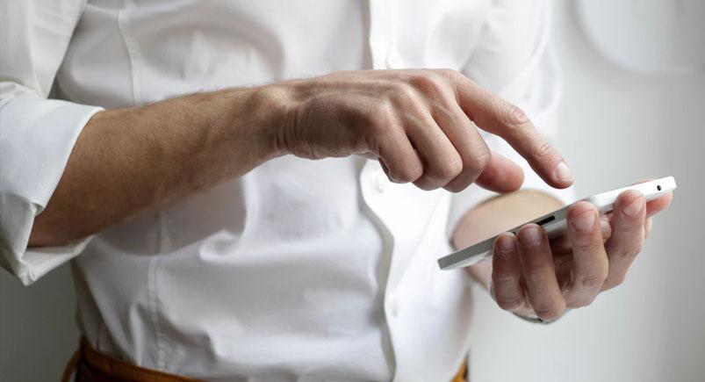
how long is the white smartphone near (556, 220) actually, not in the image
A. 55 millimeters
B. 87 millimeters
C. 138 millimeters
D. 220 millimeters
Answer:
C
